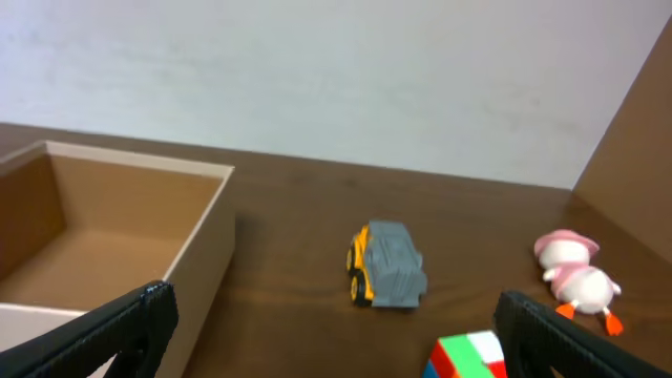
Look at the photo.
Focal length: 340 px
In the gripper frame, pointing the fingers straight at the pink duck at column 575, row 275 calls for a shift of 10.0 in right and 6.3 in down.
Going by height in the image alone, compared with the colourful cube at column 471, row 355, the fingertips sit higher.
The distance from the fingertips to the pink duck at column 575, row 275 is 14.5 in.
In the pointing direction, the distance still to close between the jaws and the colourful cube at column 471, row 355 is 4.0 in.
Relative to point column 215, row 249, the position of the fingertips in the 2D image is lower.
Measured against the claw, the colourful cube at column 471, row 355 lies right.
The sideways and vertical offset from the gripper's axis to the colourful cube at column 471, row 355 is 3.9 in right and 5.6 in down.
